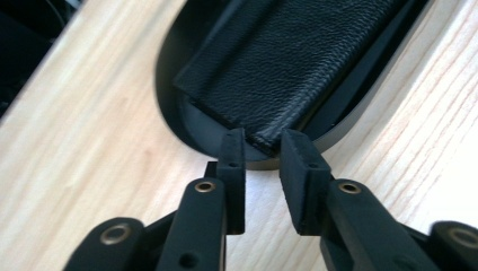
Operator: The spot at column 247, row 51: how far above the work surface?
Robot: 25 millimetres.
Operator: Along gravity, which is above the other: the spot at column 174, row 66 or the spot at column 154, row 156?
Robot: The spot at column 174, row 66.
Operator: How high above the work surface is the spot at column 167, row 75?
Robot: 25 millimetres.
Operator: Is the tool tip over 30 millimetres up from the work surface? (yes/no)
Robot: Yes.
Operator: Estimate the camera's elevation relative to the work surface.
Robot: 154 millimetres.
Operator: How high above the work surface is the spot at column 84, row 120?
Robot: 0 millimetres.
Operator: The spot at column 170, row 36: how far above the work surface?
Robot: 30 millimetres.
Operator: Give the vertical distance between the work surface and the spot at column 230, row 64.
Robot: 26 millimetres.
